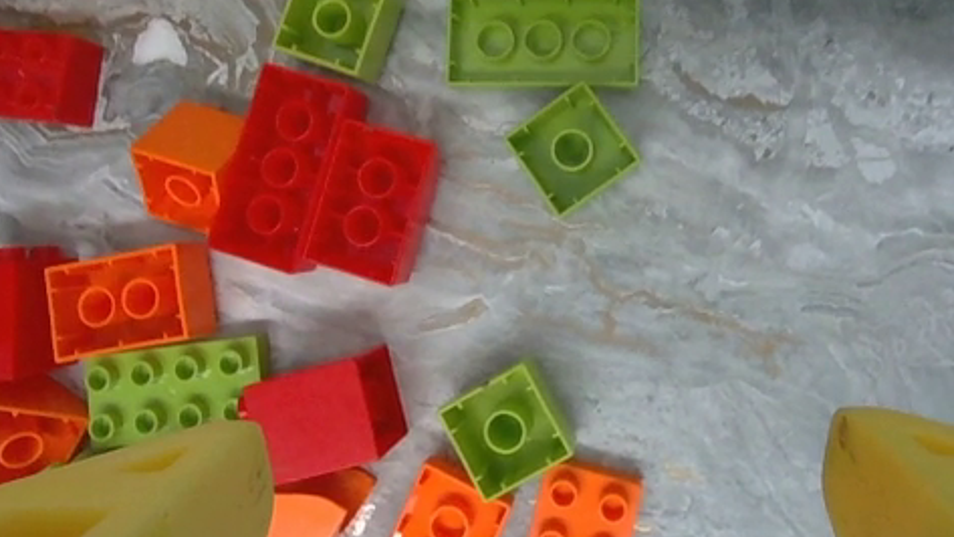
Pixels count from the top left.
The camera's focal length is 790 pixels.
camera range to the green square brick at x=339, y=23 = 271 millimeters.
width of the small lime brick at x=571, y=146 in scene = 31 millimeters.
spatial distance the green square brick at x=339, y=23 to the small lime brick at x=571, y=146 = 92 millimeters.
